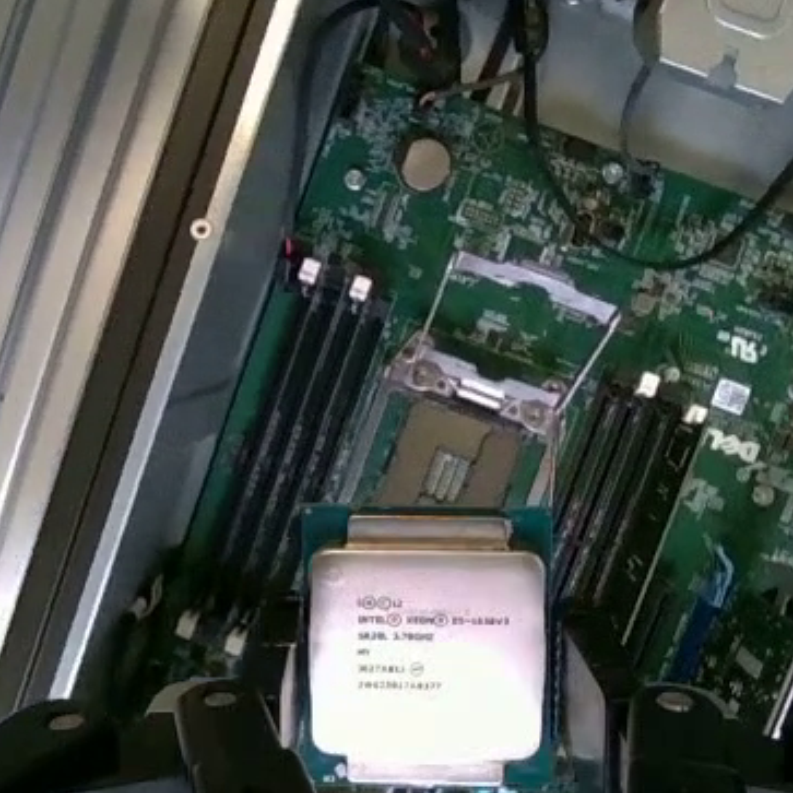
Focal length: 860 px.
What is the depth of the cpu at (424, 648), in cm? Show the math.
Actual size ≈ 4.4 cm
Edge pixels: (421, 785), (428, 514)
Apparent size = √((428 − 421)² + (785 − 514)²) = 271 px
Depth = focal length × actual size / apparent size = 860 × 4.4 / 271 = 14.0 cm
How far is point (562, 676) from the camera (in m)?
0.140
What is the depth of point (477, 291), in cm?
34.2
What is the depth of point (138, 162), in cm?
36.9
